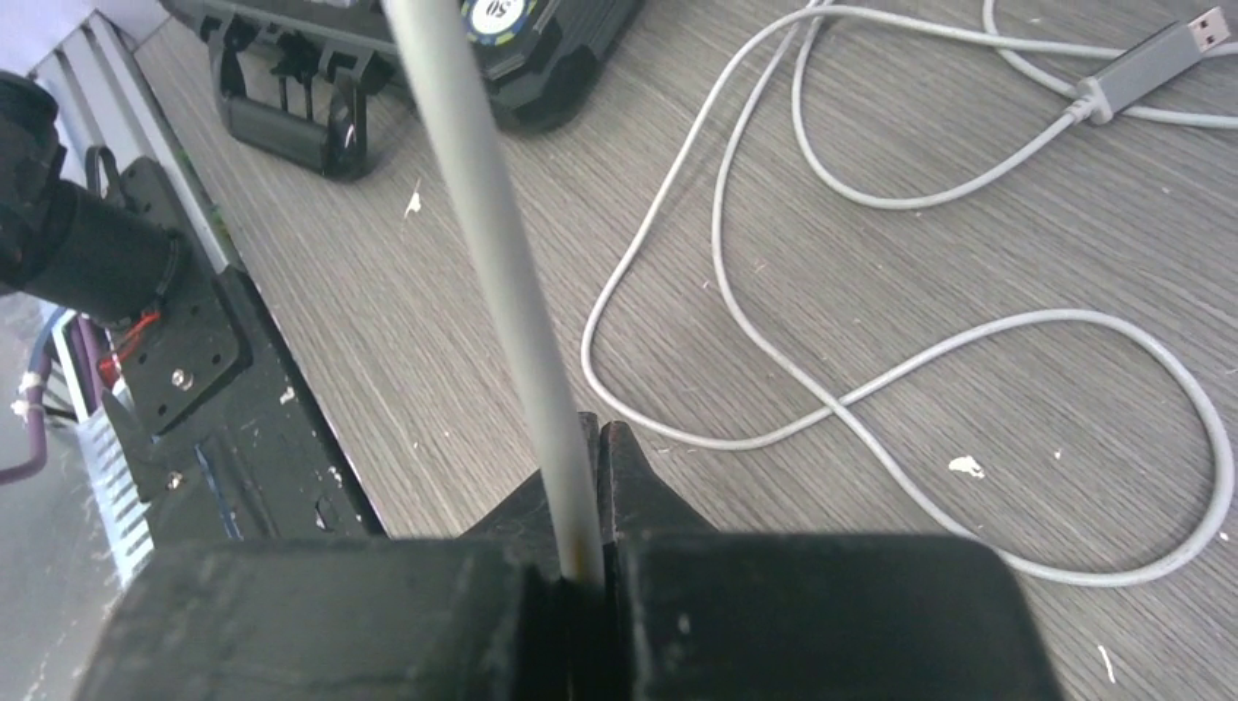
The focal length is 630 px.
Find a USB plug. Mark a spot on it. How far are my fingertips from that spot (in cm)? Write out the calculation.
Where the fingertips would meet: pixel (598, 435), depth ≈ 14.9 cm
USB plug: pixel (1175, 47), depth ≈ 21.8 cm
Ahead = object depth - fingertip depth = 21.8 - 14.9 = 6.9 cm
Right of the fingertips ≈ 19.9 cm
Down from the fingertips ≈ -12.6 cm
Distance = sqrt(ahead^2 + right^2 + down^2) = sqrt(6.9^2 + 19.9^2 + (-12.6)^2) = 24.5 cm
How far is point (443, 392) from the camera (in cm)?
29.0
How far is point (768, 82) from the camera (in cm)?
28.4
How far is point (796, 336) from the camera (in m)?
0.245
